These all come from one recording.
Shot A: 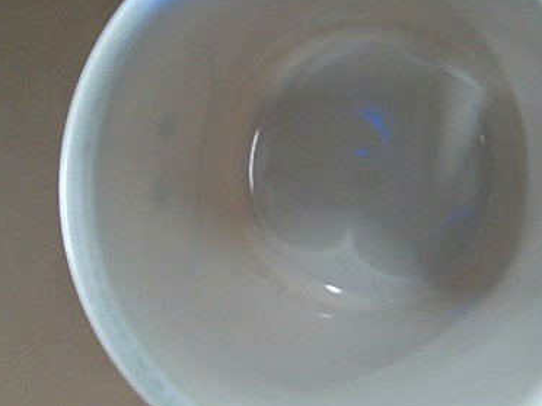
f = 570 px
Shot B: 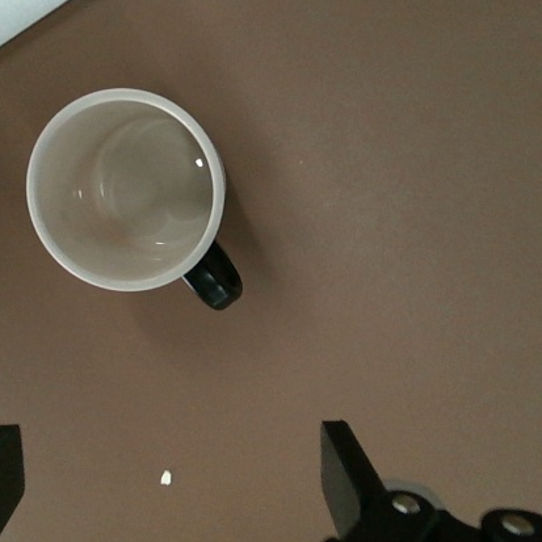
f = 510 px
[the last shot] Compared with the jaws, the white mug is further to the left in the image.
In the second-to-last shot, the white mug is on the right.
